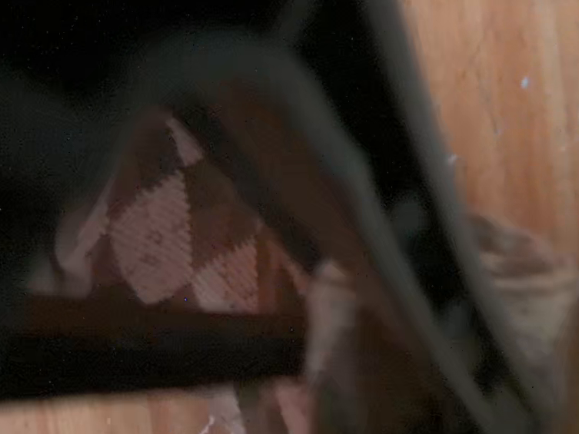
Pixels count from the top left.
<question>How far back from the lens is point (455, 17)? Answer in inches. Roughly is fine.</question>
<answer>Somewhere near 4 inches.</answer>
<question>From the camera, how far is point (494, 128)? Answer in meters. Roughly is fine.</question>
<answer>Maybe 0.09 meters.</answer>
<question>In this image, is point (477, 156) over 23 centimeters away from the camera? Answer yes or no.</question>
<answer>No.</answer>
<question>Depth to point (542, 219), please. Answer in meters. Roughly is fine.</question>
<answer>I'd estimate 0.09 meters.</answer>
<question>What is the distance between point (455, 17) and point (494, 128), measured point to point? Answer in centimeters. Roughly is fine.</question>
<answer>2 centimeters or so.</answer>
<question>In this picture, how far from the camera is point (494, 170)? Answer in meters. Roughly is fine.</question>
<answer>0.09 meters from the camera.</answer>
